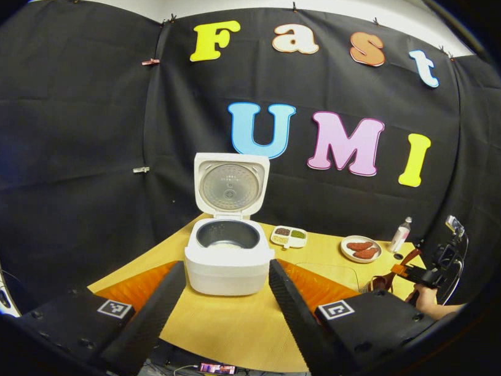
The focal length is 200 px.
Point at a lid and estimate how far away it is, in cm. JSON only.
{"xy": [231, 173], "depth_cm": 63.5}
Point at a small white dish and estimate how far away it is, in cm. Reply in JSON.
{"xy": [354, 238], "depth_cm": 73.4}
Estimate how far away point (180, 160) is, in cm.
109.5
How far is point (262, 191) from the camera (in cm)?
65.7
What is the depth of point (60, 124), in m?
0.59
